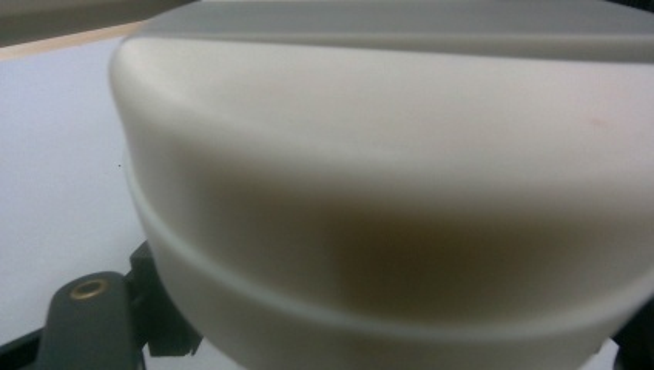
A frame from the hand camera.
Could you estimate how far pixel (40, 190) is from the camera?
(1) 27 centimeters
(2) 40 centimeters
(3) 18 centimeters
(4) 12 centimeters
3
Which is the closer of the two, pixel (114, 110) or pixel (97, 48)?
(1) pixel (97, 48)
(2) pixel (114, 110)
2
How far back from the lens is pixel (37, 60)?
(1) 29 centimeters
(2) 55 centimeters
1
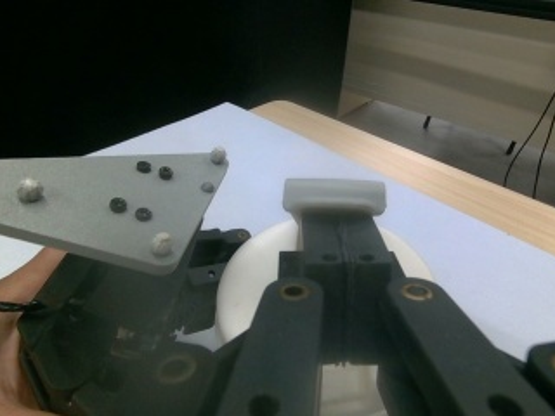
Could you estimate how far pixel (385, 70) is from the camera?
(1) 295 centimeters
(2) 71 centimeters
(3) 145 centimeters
3
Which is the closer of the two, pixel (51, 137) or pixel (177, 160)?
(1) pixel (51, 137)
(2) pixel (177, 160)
2
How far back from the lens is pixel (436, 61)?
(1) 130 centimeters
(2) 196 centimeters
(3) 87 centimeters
1
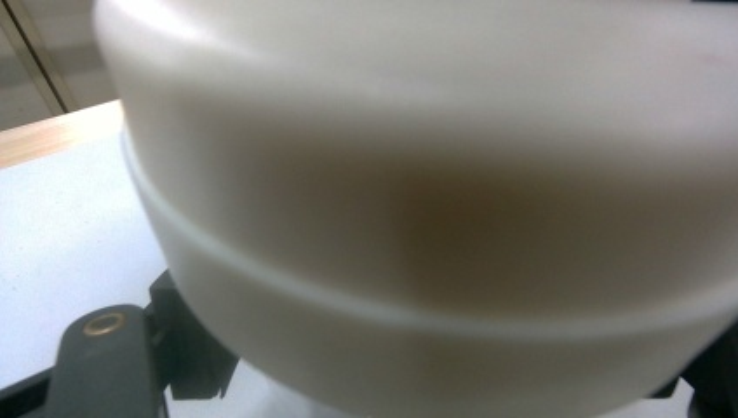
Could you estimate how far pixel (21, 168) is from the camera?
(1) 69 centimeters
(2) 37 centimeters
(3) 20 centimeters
3
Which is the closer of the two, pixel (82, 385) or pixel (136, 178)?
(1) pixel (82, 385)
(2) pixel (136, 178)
1
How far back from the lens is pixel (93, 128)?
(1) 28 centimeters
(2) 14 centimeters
1
